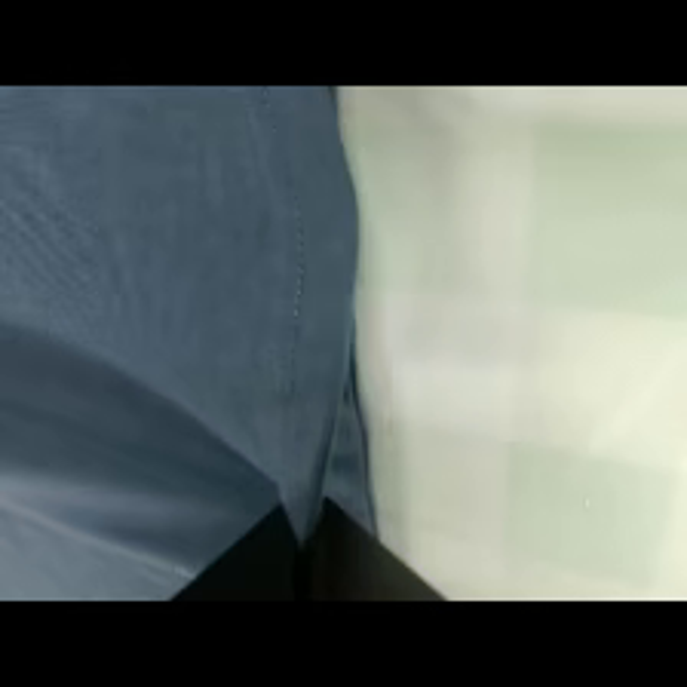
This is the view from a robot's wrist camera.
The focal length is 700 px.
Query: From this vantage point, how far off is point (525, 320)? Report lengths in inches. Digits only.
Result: 7.0
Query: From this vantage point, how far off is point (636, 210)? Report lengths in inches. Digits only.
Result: 6.0
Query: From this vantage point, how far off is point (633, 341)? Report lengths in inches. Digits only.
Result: 6.6
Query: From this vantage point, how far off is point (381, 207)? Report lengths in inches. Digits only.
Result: 6.9
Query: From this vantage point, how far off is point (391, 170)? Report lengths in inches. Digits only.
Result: 6.7
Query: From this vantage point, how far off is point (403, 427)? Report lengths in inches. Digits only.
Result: 8.3
